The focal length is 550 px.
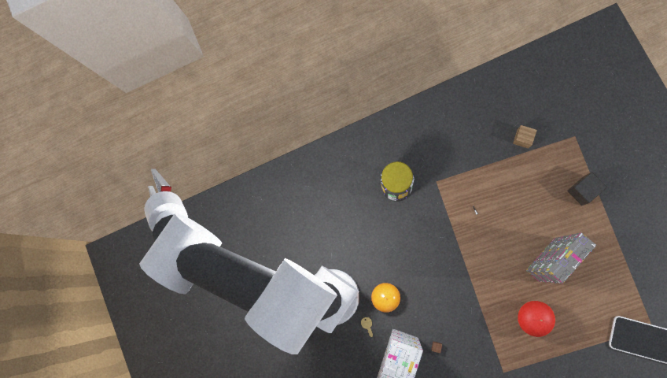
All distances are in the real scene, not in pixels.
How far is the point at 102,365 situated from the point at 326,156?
2.202 ft

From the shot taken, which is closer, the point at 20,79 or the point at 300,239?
the point at 300,239

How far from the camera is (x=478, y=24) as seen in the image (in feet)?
6.652

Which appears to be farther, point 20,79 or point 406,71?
point 20,79

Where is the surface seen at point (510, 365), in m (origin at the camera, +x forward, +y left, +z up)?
(1.189, -0.382, -0.379)

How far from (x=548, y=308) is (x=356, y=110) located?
109.4cm

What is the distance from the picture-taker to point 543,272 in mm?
1088

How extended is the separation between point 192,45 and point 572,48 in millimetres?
1309

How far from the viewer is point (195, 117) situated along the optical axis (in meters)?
2.093

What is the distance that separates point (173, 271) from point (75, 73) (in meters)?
1.608

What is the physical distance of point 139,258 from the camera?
1.313 meters

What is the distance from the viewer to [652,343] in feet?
3.797

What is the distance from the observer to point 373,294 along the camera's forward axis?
1.200 m

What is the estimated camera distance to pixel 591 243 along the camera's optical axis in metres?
1.039

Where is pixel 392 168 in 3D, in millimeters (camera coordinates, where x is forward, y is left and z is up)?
(1138, -121, 41)

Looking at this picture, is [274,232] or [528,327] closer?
[528,327]

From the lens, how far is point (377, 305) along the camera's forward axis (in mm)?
1190
